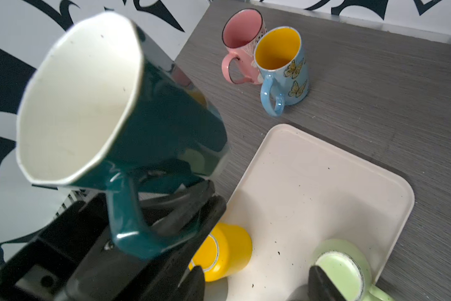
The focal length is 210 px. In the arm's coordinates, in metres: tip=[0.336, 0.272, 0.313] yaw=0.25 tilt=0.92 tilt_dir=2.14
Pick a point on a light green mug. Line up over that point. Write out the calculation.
Light green mug: at (338, 257)
Going straight down, the gripper lands at: (321, 255)
Offset right in the image ≈ 0.029 m
Offset up in the image ≈ 0.001 m
Image right, in the arm's axes = (cos(yaw), sin(yaw)) = (cos(0.25), sin(0.25)) = (0.969, 0.247)
Image up, in the arm's axes = (-sin(yaw), cos(yaw)) = (-0.247, 0.969)
Move = offset right × image right + offset up × image up = 0.029 × (0.969, 0.247) + 0.001 × (-0.247, 0.969) = (0.028, 0.008) m
Goal = tip + move = (0.336, 0.272) + (0.028, 0.008) = (0.364, 0.280) m
Length of the move = √(0.028² + 0.008²) = 0.029 m
Already lined up (within 0.02 m)? 0.029 ≥ 0.02, so no
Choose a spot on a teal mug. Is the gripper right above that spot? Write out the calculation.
Teal mug: at (121, 130)
Going straight down, the gripper lands at: (321, 255)
Offset right in the image ≈ -0.035 m
Offset up in the image ≈ 0.051 m
Image right, in the arm's axes = (cos(yaw), sin(yaw)) = (cos(0.25), sin(0.25)) = (0.969, 0.247)
Image up, in the arm's axes = (-sin(yaw), cos(yaw)) = (-0.247, 0.969)
Move = offset right × image right + offset up × image up = -0.035 × (0.969, 0.247) + 0.051 × (-0.247, 0.969) = (-0.047, 0.041) m
Goal = tip + move = (0.336, 0.272) + (-0.047, 0.041) = (0.289, 0.313) m
Length of the move = √((-0.047)² + 0.041²) = 0.062 m
Lined up (within 0.02 m)? 0.062 ≥ 0.02, so no
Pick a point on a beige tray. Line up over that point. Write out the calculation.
Beige tray: at (311, 194)
Going straight down, the gripper lands at: (321, 255)
Offset right in the image ≈ -0.007 m
Offset up in the image ≈ 0.094 m
Image right, in the arm's axes = (cos(yaw), sin(yaw)) = (cos(0.25), sin(0.25)) = (0.969, 0.247)
Image up, in the arm's axes = (-sin(yaw), cos(yaw)) = (-0.247, 0.969)
Move = offset right × image right + offset up × image up = -0.007 × (0.969, 0.247) + 0.094 × (-0.247, 0.969) = (-0.030, 0.089) m
Goal = tip + move = (0.336, 0.272) + (-0.030, 0.089) = (0.306, 0.361) m
Length of the move = √((-0.030)² + 0.089²) = 0.094 m
Already lined up (within 0.02 m)? 0.094 ≥ 0.02, so no
